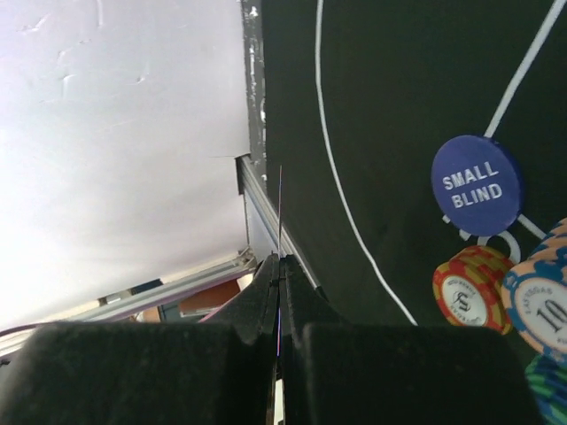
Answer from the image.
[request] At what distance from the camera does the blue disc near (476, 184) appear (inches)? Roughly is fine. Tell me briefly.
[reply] Somewhere near 6 inches.
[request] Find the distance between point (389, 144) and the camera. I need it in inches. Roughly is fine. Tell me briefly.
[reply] Depth: 8 inches.
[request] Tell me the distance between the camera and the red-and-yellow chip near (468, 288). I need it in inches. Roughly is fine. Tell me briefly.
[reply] I'd say 6 inches.
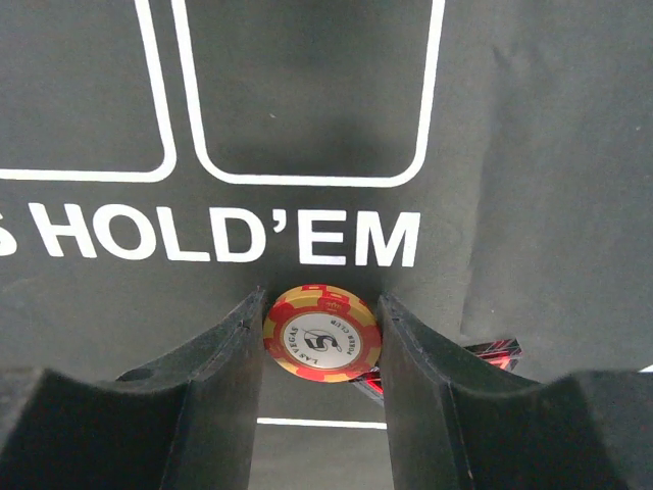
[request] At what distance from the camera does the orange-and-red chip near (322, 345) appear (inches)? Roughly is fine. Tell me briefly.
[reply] Somewhere near 5 inches.
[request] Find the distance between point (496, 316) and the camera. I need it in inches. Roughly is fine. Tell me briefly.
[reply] Depth: 6 inches.
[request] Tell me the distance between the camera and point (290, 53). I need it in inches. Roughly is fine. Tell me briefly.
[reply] I'd say 4 inches.
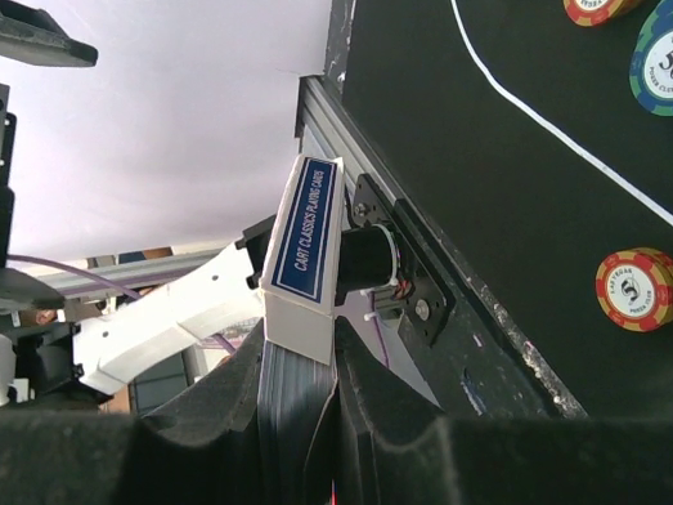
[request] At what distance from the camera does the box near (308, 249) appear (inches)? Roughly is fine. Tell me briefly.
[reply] Somewhere near 5 inches.
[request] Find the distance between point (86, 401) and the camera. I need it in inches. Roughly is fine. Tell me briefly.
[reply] Depth: 18 inches.
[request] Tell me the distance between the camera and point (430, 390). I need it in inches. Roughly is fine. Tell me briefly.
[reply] I'd say 20 inches.
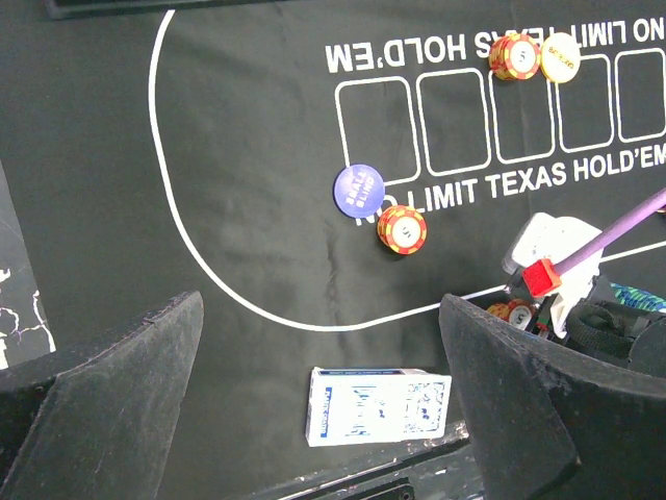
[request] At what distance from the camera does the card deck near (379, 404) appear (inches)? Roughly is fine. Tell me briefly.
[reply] Somewhere near 15 inches.
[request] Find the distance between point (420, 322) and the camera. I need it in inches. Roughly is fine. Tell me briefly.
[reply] Depth: 16 inches.
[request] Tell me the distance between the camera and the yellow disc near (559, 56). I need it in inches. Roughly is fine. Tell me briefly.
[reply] I'd say 16 inches.
